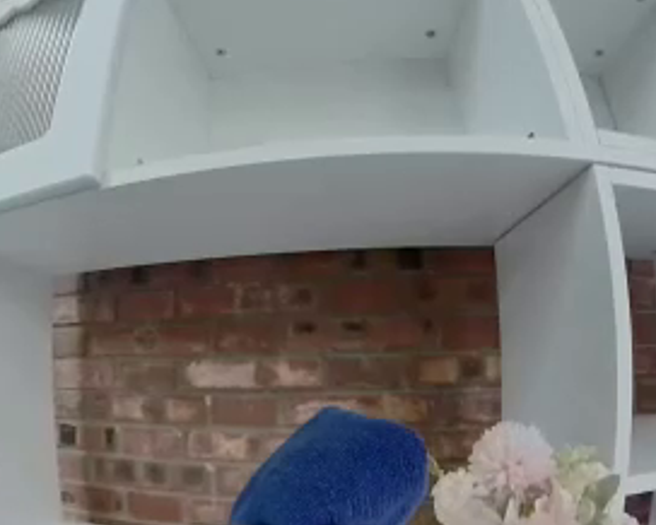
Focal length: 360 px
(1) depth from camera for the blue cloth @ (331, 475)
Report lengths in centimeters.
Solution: That's 9.9 cm.
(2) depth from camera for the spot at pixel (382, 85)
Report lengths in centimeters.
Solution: That's 57.5 cm.
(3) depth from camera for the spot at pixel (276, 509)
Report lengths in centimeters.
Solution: That's 9.1 cm.
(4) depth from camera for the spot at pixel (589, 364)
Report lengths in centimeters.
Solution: That's 26.6 cm.
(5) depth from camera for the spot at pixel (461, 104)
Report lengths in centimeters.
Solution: That's 52.7 cm.
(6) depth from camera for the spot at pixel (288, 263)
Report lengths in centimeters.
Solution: That's 58.6 cm.
